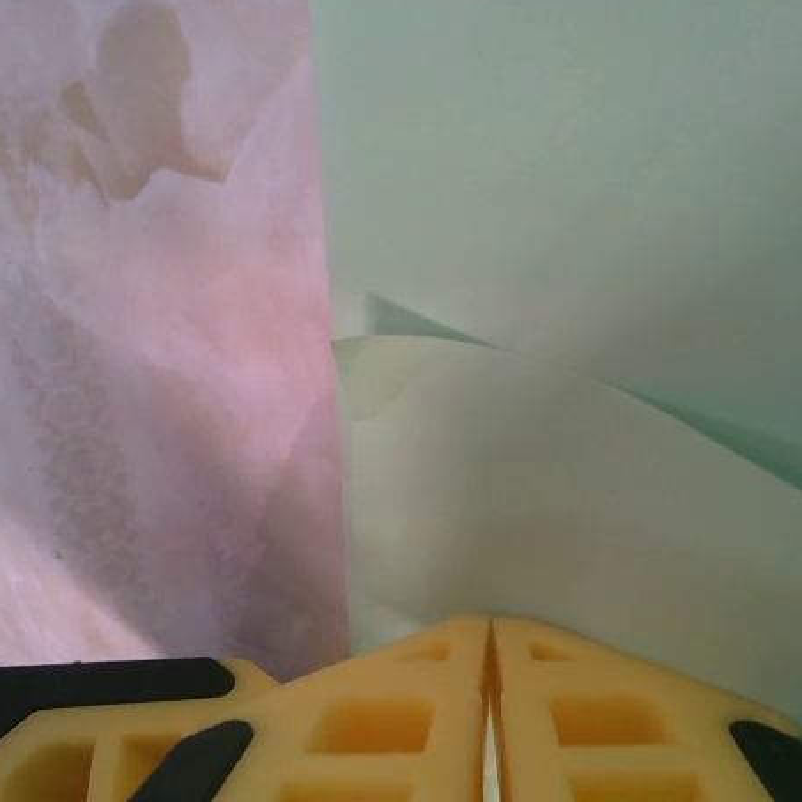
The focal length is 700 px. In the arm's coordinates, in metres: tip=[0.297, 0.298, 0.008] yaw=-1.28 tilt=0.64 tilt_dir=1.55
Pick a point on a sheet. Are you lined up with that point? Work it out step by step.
Sheet: pixel (670, 165)
Going straight down, the gripper lands at: (497, 647)
Offset right in the image ≈ 0.022 m
Offset up in the image ≈ 0.061 m
Image right, in the arm's axes = (cos(yaw), sin(yaw)) = (cos(-1.28), sin(-1.28)) = (0.287, -0.958)
Image up, in the arm's axes = (-sin(yaw), cos(yaw)) = (0.958, 0.287)
Move = offset right × image right + offset up × image up = 0.022 × (0.287, -0.958) + 0.061 × (0.958, 0.287) = (0.065, -0.004) m
Goal = tip + move = (0.297, 0.298) + (0.065, -0.004) = (0.362, 0.294) m
Distance to move = √(0.065² + (-0.004)²) = 0.065 m
Lined up (within 0.02 m)? 0.065 ≥ 0.02, so no
